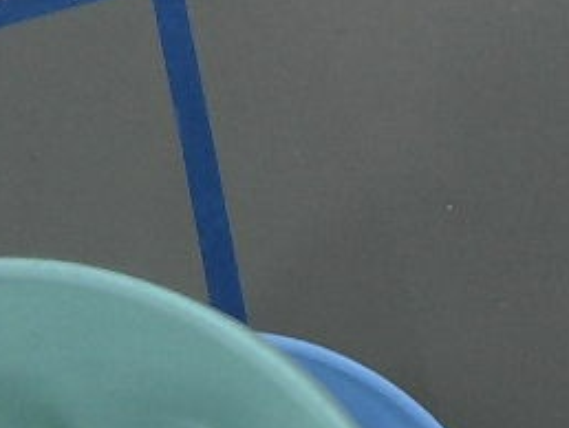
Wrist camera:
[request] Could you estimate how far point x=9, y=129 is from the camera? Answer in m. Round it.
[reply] About 0.31 metres
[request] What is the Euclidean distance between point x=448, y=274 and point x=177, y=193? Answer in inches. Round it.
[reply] About 3 inches
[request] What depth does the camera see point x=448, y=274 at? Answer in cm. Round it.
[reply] About 27 centimetres
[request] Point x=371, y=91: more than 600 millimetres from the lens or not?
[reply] No
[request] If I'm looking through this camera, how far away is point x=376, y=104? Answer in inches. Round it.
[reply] About 11 inches
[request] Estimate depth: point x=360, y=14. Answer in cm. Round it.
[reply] About 28 centimetres
